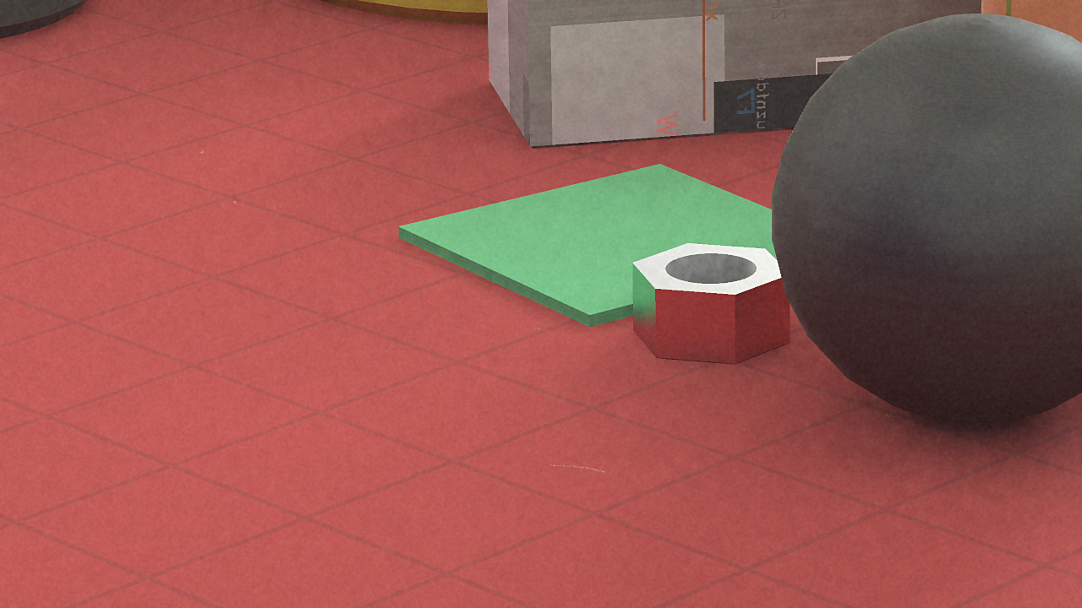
> Let me check the distance from the tile at column 591, row 236 to the spot at pixel column 924, row 15. Use mm.
108
> How much further from the lens than the ball at column 942, row 218 is the spot at pixel column 9, row 111? Use mm.
221
> I need the actual distance from the nut at column 710, row 303 to the ball at column 942, row 218, not the on-screen one. Use mm.
76
> From where the camera stands, is the nut at column 710, row 303 or the spot at pixel column 24, row 10 closer?
nut at column 710, row 303
